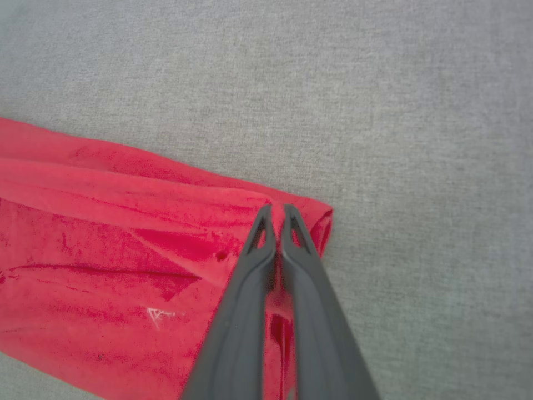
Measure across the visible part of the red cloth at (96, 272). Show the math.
True size: about 15.7 cm
Opposite edges: (66, 381), (132, 148)
Size in pixels = sqrt((132 - 66)^2 + (381 - 148)^2) = 242 px
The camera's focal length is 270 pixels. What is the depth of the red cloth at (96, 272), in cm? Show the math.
Depth = focal length * true size / size in pixels = 270 * 15.7 / 242 = 17.5 cm
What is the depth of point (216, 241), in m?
0.152
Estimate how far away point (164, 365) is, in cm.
14.9
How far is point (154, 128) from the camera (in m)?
0.190
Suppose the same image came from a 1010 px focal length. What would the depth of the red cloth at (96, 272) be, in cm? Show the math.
Depth = focal length * true size / size in pixels = 1010 * 15.7 / 242 = 65.5 cm
